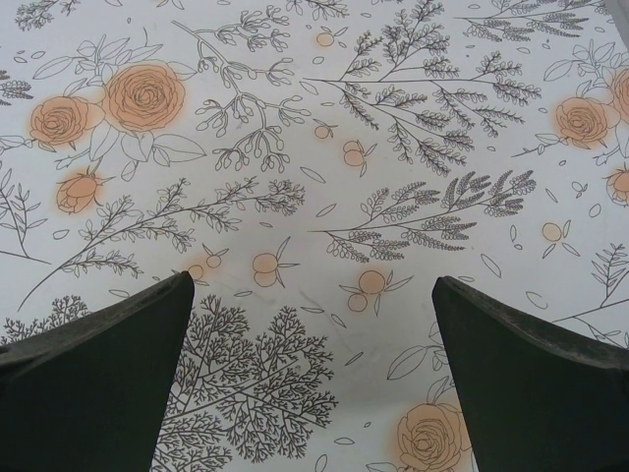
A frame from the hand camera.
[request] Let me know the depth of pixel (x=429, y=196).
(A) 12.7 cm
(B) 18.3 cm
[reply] (B) 18.3 cm
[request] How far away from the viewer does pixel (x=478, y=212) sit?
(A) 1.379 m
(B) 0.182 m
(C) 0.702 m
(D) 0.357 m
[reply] (B) 0.182 m
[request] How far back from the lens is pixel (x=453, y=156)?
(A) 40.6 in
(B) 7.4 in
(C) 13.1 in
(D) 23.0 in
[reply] (B) 7.4 in
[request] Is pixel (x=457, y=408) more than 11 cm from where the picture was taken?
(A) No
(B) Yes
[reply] (B) Yes
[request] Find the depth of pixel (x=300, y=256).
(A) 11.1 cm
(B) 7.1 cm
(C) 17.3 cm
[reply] (C) 17.3 cm
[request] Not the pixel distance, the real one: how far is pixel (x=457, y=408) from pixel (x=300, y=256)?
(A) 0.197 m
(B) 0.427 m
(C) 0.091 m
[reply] (C) 0.091 m
